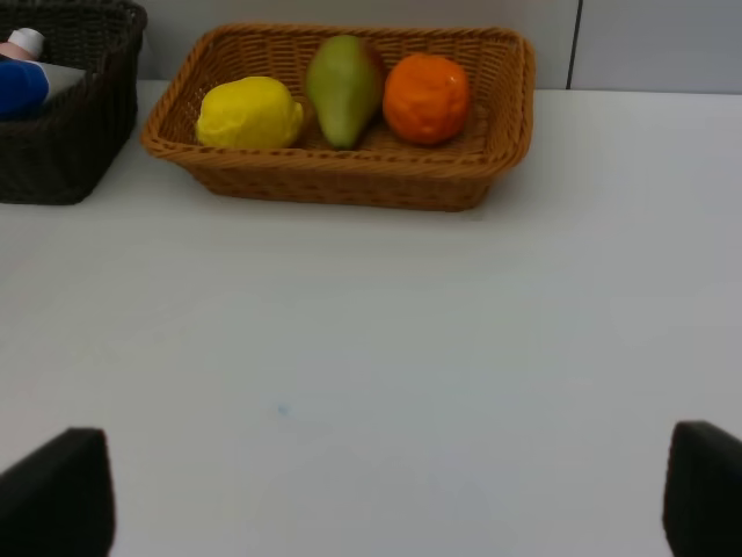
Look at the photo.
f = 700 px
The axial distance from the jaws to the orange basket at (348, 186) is 43.7 centimetres.
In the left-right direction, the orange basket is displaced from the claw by 1.9 centimetres to the left.
